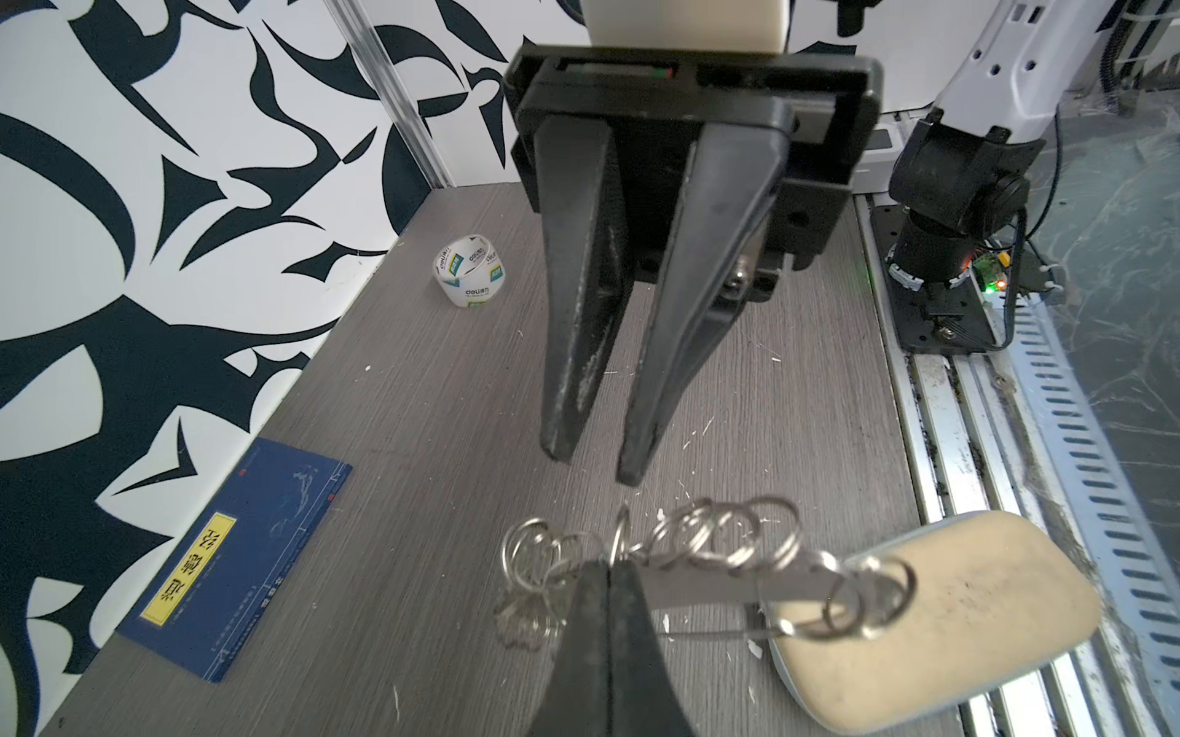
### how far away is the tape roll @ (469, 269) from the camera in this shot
56.8cm.

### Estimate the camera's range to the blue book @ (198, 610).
38.0cm.

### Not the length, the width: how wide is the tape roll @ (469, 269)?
8.2cm.

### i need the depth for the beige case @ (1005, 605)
23.3cm.

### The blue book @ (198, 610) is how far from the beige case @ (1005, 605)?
62.5cm.

